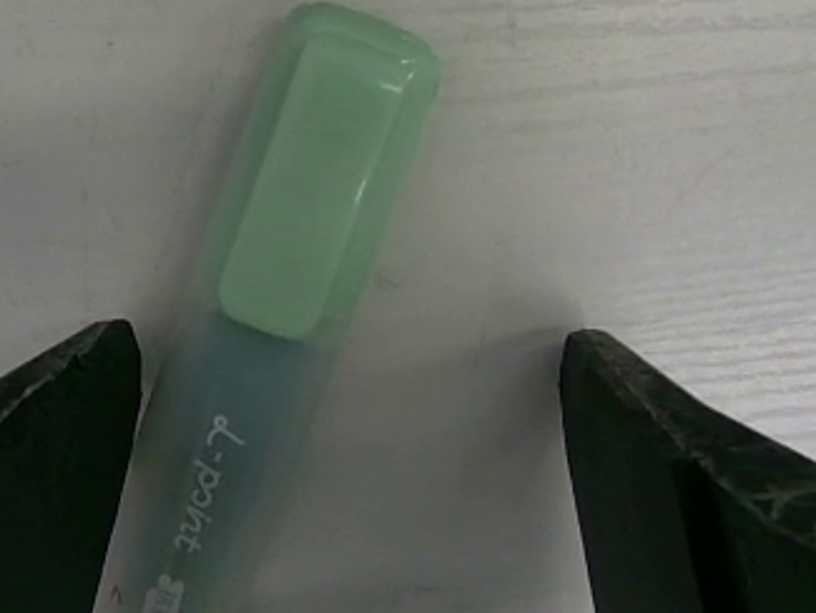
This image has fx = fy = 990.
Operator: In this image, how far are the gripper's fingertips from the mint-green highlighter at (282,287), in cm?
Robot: 1.8 centimeters
